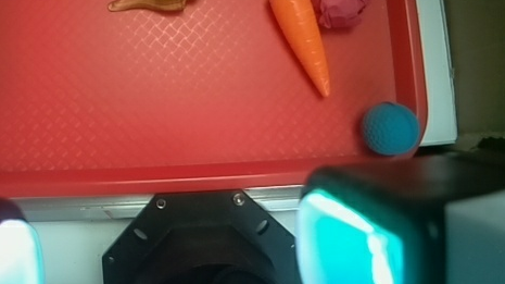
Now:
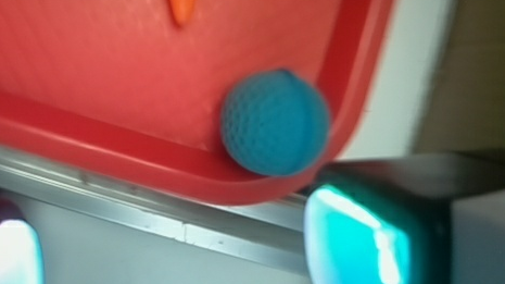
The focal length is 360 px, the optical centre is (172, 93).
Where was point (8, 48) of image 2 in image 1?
[244, 138]
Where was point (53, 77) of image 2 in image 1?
[271, 145]
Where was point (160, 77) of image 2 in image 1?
[321, 126]
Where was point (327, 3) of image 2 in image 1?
[387, 58]
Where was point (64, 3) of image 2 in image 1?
[263, 106]
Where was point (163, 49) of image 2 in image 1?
[318, 111]
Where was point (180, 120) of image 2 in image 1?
[340, 143]
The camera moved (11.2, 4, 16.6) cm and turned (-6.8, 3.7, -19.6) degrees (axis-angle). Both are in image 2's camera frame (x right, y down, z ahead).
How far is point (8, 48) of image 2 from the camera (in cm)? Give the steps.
Match in image 1: (244, 138)
Lens distortion: small
Corrected for the turn = (244, 138) rotated by (6.8, -3.7, 19.6) degrees = (208, 113)
Parallax in x = 208 - 8 = 200 px
Pixels from centre = 208 - 172 = 36 px
Depth = (focal length * move right - pixels from centre * move ahead) / parallax = (360 * 11.2 - 36 * 16.6) / 200 = (4032 - 597.6) / 200 = 3434.4 / 200 = 17.2 cm
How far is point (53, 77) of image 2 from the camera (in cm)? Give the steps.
Match in image 1: (271, 145)
Lens distortion: small
Corrected for the turn = (271, 145) rotated by (6.8, -3.7, 19.6) degrees = (230, 128)
Parallax in x = 230 - 53 = 177 px
Pixels from centre = 230 - 172 = 58 px
Depth = (focal length * move right - pixels from centre * move ahead) / parallax = (360 * 11.2 - 58 * 16.6) / 177 = (4032 - 962.8) / 177 = 3069.2 / 177 = 17.3 cm
